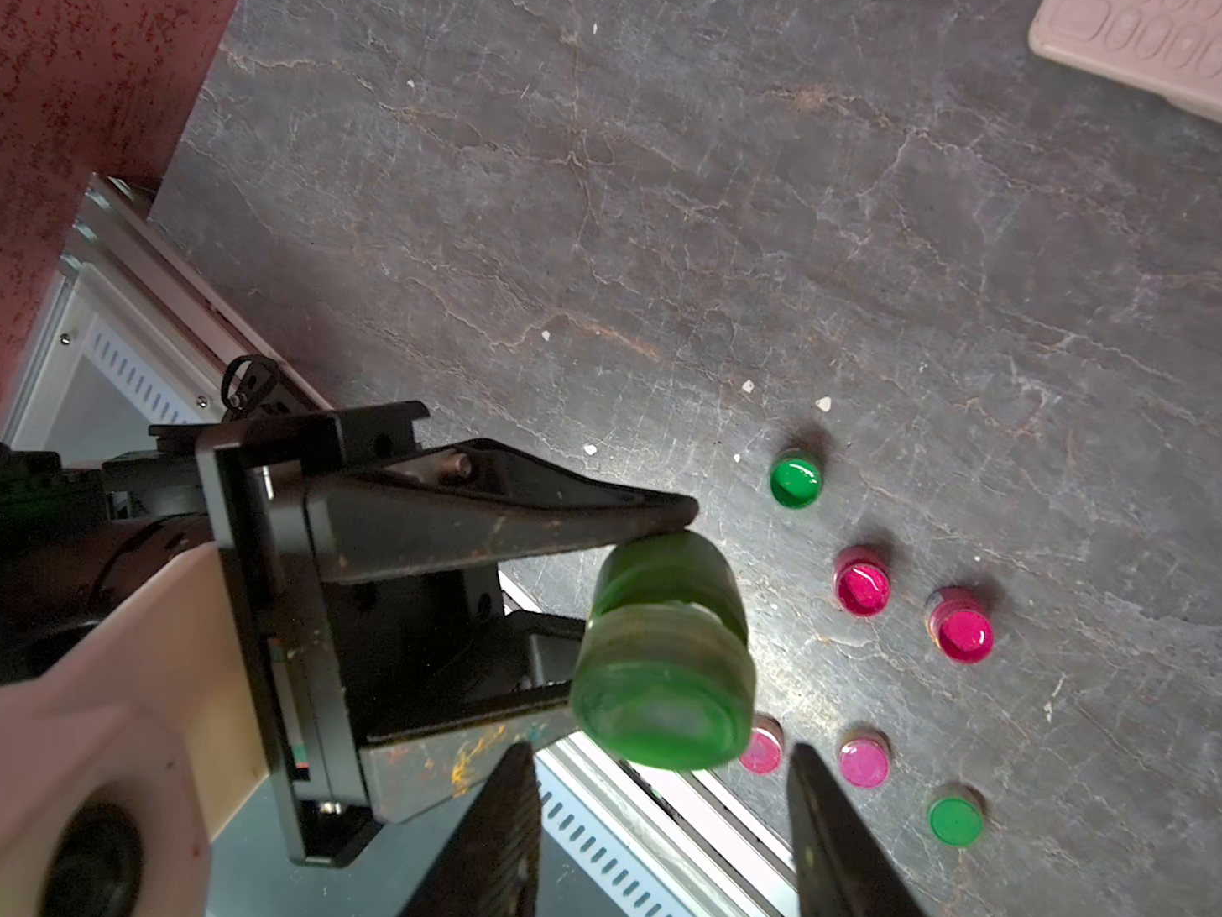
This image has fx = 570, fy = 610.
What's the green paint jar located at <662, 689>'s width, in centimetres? 3.0
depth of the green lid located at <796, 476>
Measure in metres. 0.333
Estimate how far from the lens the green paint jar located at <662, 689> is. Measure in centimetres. 9.8
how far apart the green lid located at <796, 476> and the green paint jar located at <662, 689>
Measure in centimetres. 24.9
